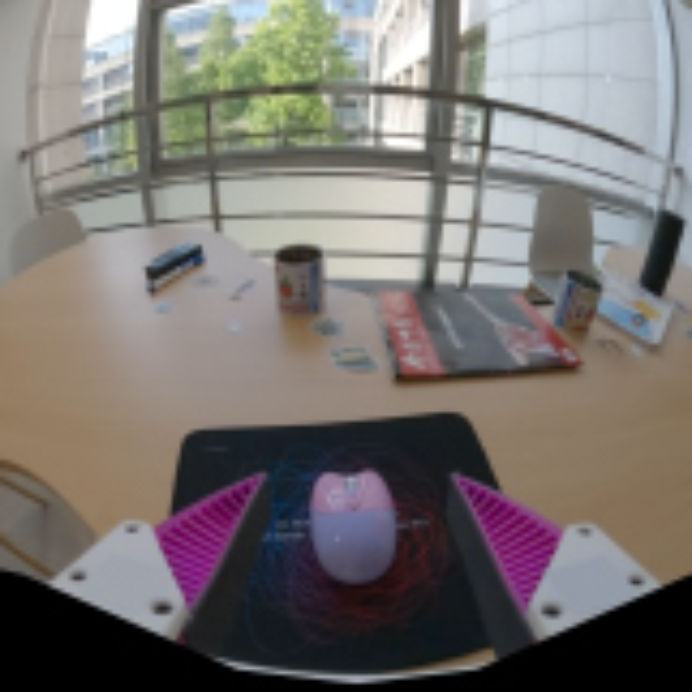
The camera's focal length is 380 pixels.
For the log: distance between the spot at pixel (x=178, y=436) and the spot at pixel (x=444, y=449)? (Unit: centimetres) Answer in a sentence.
The vector from the spot at pixel (x=178, y=436) to the spot at pixel (x=444, y=449) has a length of 27.1 centimetres.

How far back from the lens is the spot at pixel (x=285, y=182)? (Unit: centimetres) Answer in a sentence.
The distance from the camera to the spot at pixel (x=285, y=182) is 170.0 centimetres.

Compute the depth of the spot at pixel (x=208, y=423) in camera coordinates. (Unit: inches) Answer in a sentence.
The z-distance from the camera to the spot at pixel (x=208, y=423) is 14.7 inches.

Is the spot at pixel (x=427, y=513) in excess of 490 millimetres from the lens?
No.

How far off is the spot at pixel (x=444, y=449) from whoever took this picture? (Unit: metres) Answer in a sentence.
The spot at pixel (x=444, y=449) appears at a camera distance of 0.352 metres.

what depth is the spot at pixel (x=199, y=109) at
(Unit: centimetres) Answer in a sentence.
From where the picture was taken, the spot at pixel (x=199, y=109) is about 147.6 centimetres away.

